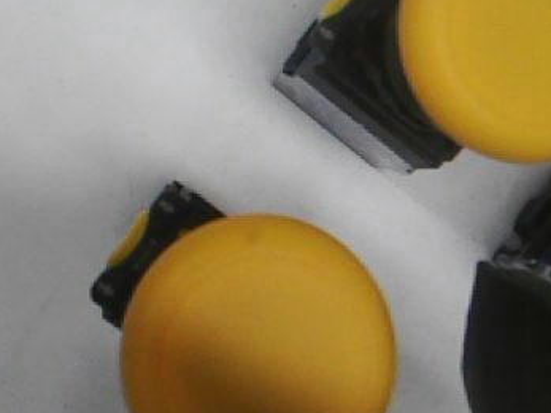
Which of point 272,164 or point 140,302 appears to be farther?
point 272,164

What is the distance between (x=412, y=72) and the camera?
11.4 cm

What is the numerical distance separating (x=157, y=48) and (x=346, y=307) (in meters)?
0.090

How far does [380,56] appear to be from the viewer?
136mm

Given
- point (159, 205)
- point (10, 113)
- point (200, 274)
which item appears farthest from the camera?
point (10, 113)

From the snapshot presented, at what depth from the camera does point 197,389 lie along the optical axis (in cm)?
10.5

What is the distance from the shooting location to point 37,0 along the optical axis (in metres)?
0.168

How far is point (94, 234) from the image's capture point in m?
0.174

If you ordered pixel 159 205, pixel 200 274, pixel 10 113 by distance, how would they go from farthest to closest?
pixel 10 113
pixel 159 205
pixel 200 274

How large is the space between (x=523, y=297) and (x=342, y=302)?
24 mm

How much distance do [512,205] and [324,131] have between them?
1.97 inches

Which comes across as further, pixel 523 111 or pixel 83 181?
pixel 83 181

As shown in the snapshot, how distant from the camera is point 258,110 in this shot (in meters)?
0.181

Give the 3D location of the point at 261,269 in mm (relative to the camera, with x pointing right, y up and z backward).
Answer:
(-2, -8, -106)

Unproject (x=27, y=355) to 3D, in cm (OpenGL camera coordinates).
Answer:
(-5.5, -3.3, -17.2)

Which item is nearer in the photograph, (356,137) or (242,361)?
(242,361)

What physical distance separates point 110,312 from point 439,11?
75mm

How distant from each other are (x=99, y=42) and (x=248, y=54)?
0.035 metres

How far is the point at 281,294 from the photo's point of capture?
10.7 cm

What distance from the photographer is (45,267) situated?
0.565 feet

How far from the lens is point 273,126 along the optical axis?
182mm

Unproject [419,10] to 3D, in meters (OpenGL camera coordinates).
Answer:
(0.021, 0.028, -0.111)
